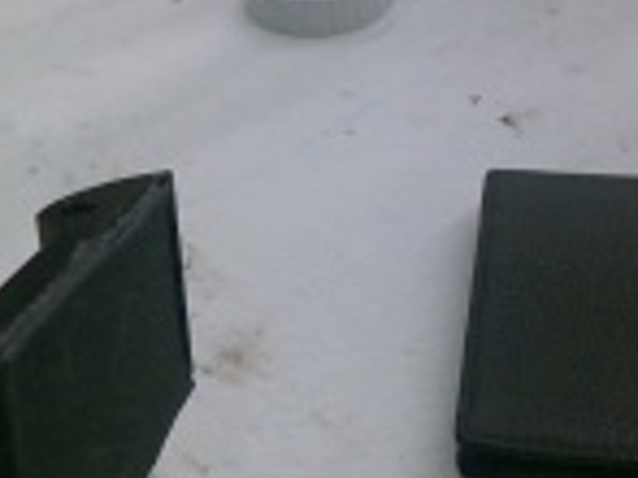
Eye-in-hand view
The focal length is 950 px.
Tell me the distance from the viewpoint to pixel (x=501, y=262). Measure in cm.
23.5cm
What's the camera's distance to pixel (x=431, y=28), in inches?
14.1in
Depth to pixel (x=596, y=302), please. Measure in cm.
22.3cm
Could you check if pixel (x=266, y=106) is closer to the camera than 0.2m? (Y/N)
N
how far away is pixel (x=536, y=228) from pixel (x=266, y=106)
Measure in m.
0.120m
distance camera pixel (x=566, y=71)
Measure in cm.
32.9cm
